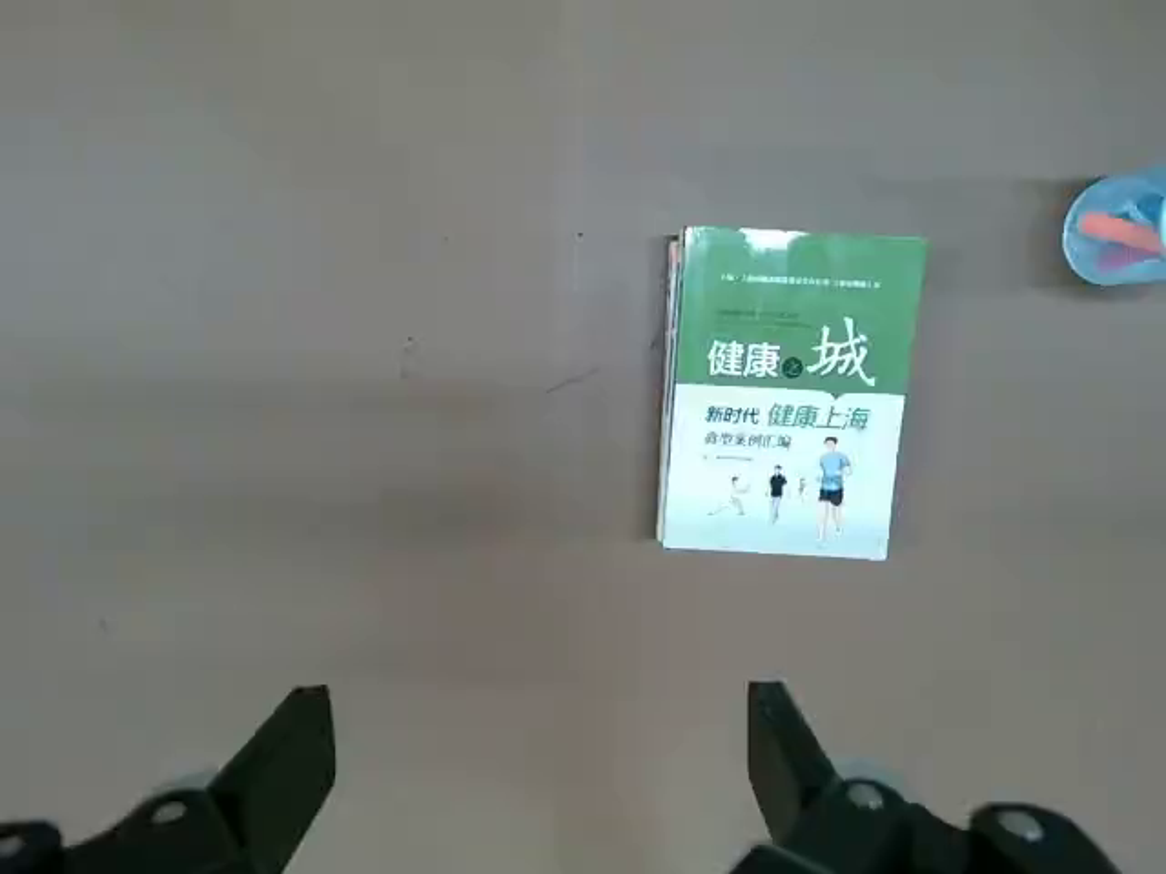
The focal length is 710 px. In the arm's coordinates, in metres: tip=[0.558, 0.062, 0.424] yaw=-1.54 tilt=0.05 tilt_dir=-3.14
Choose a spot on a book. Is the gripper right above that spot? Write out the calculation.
Book: at (787, 323)
Going straight down, the gripper lands at: (577, 423)
Gap right in the image: about 0.154 m
Gap up in the image: about 0.078 m
Image right, in the arm's axes = (cos(yaw), sin(yaw)) = (cos(-1.54), sin(-1.54)) = (0.031, -1.000)
Image up, in the arm's axes = (-sin(yaw), cos(yaw)) = (1.000, 0.031)
Move = gap right * image right + gap up * image up = 0.154 * (0.031, -1.000) + 0.078 * (1.000, 0.031) = (0.083, -0.152) m
Target = tip + move = (0.558, 0.062) + (0.083, -0.152) = (0.641, -0.090) m
Length of the move = sqrt(0.083^2 + (-0.152)^2) = 0.173 m
Lined up (within 0.02 m)? 0.173 >= 0.02, so no
